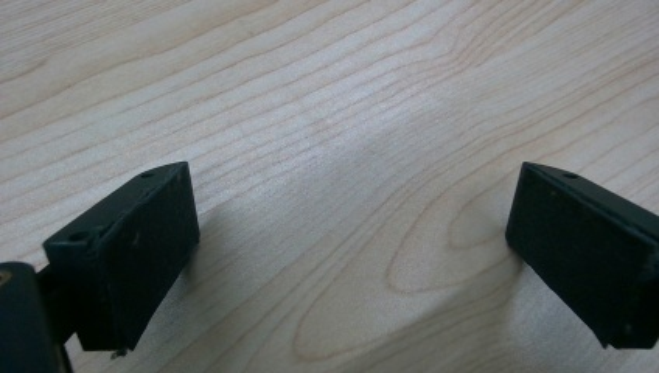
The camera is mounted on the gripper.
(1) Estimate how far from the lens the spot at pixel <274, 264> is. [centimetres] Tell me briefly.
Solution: The z-distance from the camera to the spot at pixel <274, 264> is 9.6 centimetres.
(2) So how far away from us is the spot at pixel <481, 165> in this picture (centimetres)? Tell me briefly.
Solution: From the viewpoint of this photo, the spot at pixel <481, 165> is 10.7 centimetres away.
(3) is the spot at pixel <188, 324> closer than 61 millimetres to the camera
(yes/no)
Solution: no
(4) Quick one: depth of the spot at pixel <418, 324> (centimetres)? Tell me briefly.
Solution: From the lens, the spot at pixel <418, 324> is about 9.1 centimetres away.
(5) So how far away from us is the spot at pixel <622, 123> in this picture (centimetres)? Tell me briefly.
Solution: From the viewpoint of this photo, the spot at pixel <622, 123> is 11.3 centimetres away.
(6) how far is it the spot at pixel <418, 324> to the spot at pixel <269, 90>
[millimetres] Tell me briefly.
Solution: Between the spot at pixel <418, 324> and the spot at pixel <269, 90>, the distance is 88 millimetres.
